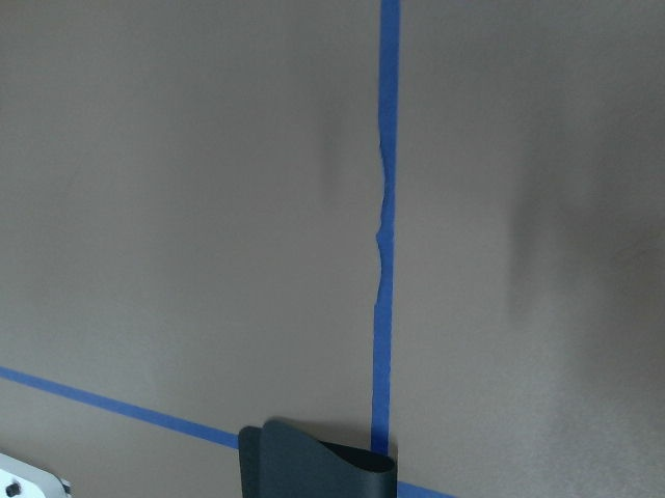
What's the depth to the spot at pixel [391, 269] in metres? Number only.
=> 0.251
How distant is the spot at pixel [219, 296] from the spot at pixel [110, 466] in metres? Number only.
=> 0.186
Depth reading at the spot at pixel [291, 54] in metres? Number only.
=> 0.257
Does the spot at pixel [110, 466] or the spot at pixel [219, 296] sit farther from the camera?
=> spot at pixel [110, 466]
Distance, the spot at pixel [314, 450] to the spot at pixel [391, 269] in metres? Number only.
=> 0.116
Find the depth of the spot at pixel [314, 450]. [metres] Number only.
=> 0.276
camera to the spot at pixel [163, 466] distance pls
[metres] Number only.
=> 0.345
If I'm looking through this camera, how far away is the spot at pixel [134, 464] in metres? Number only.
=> 0.358
